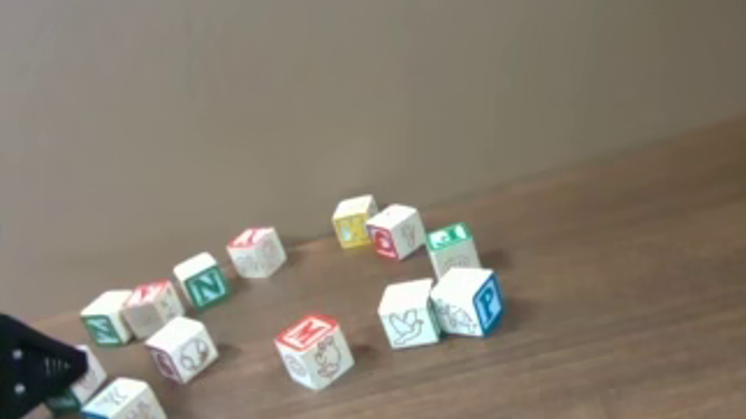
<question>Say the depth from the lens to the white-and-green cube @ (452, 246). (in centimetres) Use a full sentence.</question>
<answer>From the viewpoint of this photo, the white-and-green cube @ (452, 246) is 50.1 centimetres away.</answer>
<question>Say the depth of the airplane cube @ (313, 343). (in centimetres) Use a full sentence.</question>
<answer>From the viewpoint of this photo, the airplane cube @ (313, 343) is 43.7 centimetres away.</answer>
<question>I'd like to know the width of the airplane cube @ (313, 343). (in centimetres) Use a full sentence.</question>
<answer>Side to side, the width of the airplane cube @ (313, 343) is about 3.9 centimetres.</answer>
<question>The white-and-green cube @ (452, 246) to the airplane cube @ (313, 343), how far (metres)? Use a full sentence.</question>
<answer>distance from the white-and-green cube @ (452, 246) to the airplane cube @ (313, 343) is roughly 0.116 metres</answer>
